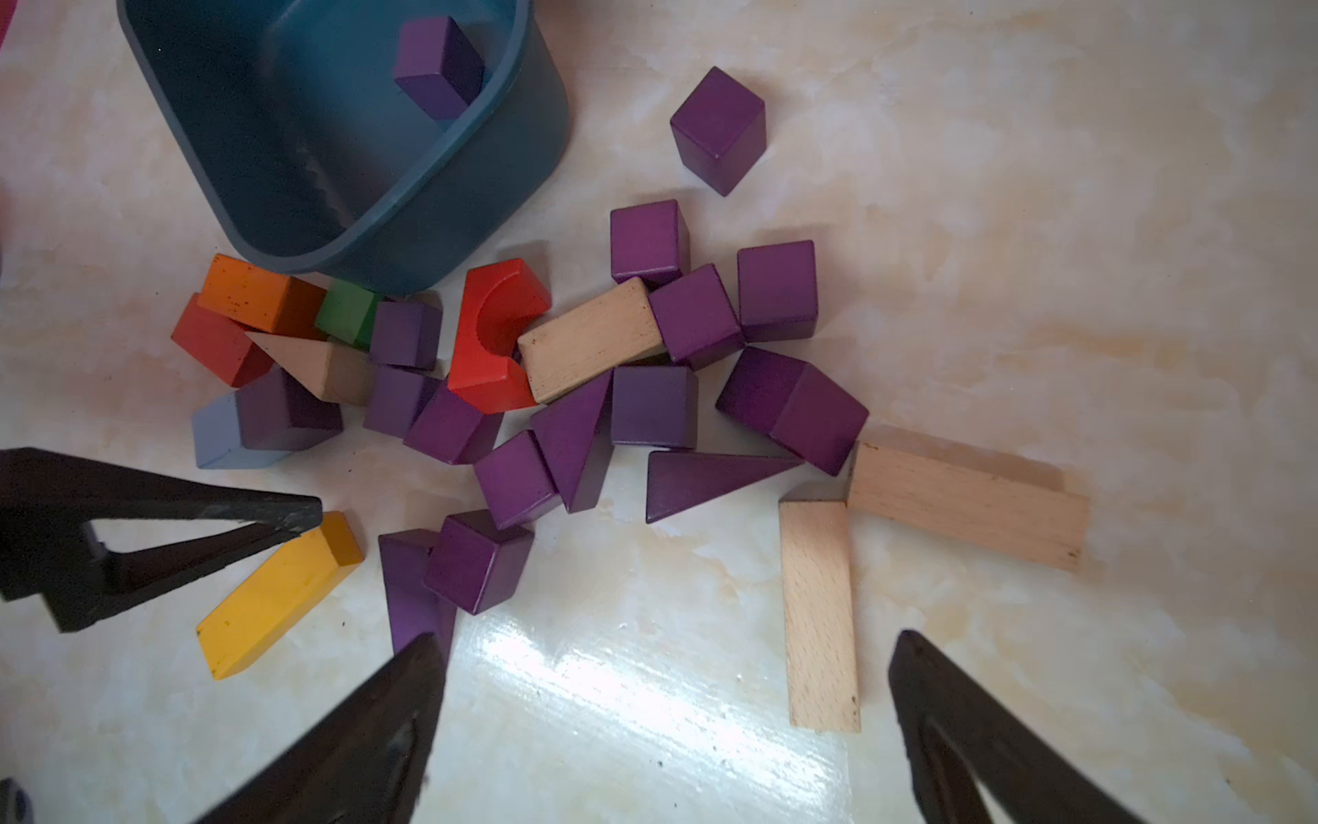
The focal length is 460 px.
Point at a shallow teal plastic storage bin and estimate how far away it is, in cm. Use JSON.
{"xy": [513, 156], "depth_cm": 20.6}
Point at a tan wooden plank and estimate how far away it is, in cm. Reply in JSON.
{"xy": [592, 338], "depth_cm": 19.1}
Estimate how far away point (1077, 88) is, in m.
0.187
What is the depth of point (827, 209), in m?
0.205
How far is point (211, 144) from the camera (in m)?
0.219
